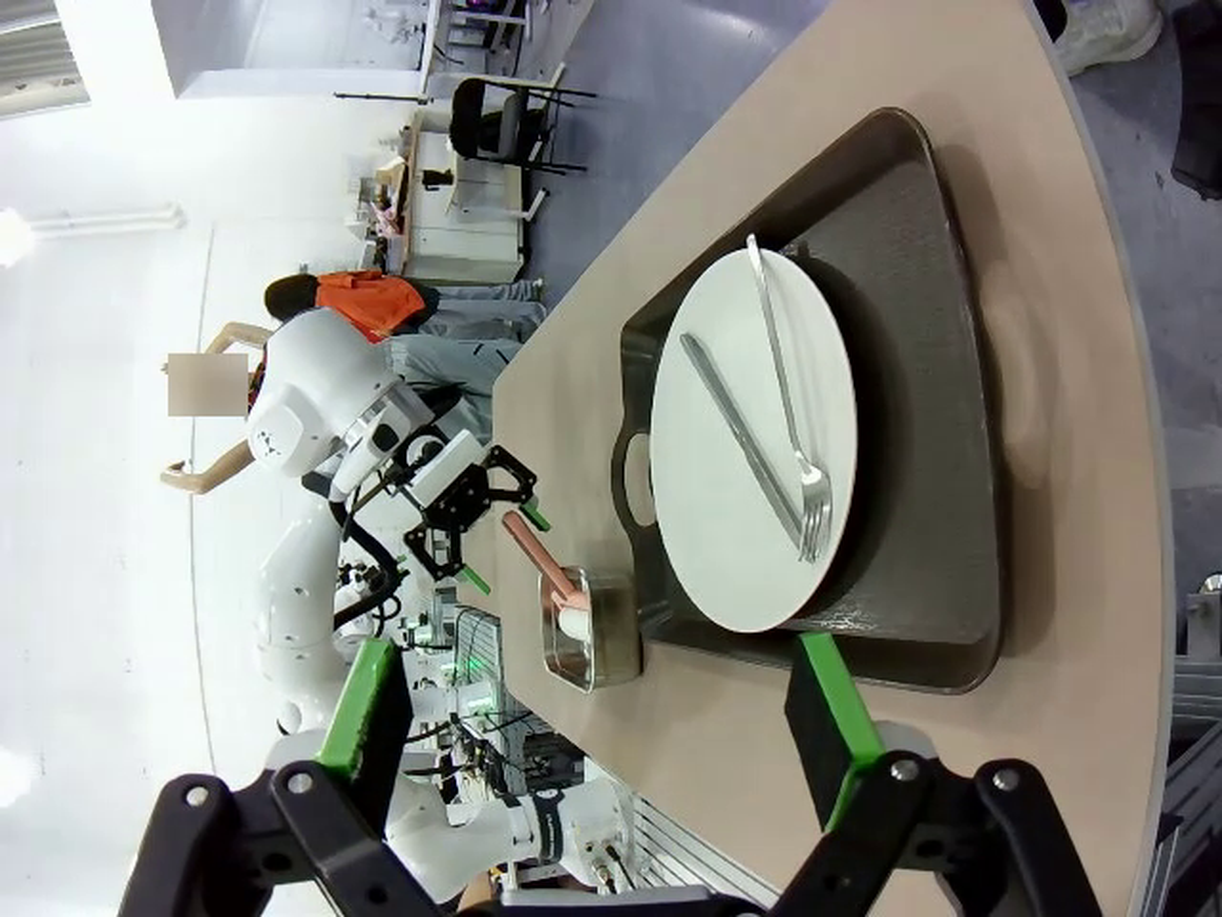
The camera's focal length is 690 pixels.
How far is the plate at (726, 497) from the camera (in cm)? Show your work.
True size ≈ 23.3 cm
Opposite edges: (753, 279), (753, 631)
Apparent size = 631 − 279 = 352 px
Depth = focal length × true size / apparent size = 690 × 23.3 / 352 = 45.7 cm
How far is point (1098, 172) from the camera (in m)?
0.224
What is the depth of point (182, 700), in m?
3.978
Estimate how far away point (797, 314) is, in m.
0.401
